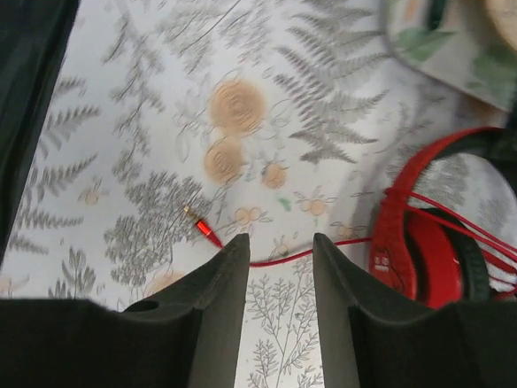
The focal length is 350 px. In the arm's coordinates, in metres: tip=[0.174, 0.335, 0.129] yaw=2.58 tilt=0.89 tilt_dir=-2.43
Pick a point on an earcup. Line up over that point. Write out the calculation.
Earcup: at (469, 252)
Spot straight below the gripper: (230, 216)
Error right in the picture ≈ 0.158 m
Error up in the picture ≈ -0.024 m
Picture right, in the arm's axes = (cos(yaw), sin(yaw)) = (cos(2.58), sin(2.58)) = (-0.846, 0.533)
Picture up, in the arm's axes = (-sin(yaw), cos(yaw)) = (-0.533, -0.846)
Move = error right × picture right + error up × picture up = 0.158 × (-0.846, 0.533) + (-0.024) × (-0.533, -0.846) = (-0.121, 0.105) m
New position = tip + move = (0.174, 0.335) + (-0.121, 0.105) = (0.053, 0.440) m
Distance to move = √((-0.121)² + 0.105²) = 0.160 m
Lined up already (within 0.02 m)? 0.160 ≥ 0.02, so no
